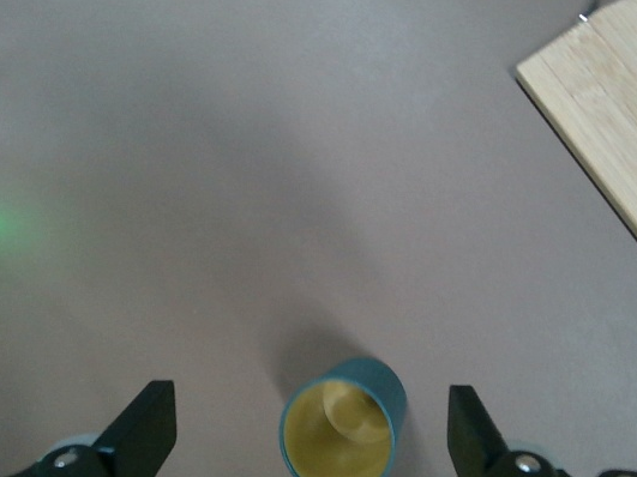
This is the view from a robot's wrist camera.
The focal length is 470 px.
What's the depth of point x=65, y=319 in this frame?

Roughly 50.3 centimetres.

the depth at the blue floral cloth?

This photo doesn't show any blue floral cloth.

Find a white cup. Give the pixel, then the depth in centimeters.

I don't see a white cup.

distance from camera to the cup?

That's 37.3 centimetres.

